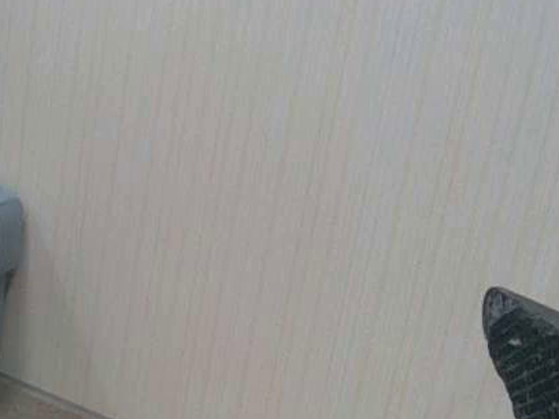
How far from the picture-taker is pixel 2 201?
1.08m

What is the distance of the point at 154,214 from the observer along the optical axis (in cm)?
110.8

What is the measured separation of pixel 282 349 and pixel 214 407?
0.475ft

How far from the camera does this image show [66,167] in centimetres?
112.4

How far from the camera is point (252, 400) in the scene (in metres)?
1.12

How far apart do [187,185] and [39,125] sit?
27.7 cm

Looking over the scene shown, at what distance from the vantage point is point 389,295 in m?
1.05

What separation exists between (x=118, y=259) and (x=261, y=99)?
31.6 centimetres

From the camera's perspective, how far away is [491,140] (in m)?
1.00

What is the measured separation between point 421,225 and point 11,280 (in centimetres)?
70.4

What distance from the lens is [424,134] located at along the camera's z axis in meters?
1.02

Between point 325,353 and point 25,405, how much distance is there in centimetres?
52.2

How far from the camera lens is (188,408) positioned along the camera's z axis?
3.733ft

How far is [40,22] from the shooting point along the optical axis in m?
1.10

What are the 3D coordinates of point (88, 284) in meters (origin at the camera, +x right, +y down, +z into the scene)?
(-0.335, 0.098, 1.144)

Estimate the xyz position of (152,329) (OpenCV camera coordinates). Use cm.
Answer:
(-21.7, 15.5, 113.3)

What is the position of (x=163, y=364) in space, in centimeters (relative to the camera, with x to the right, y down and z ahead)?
(-20.0, 20.2, 113.8)

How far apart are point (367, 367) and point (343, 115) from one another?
0.965ft
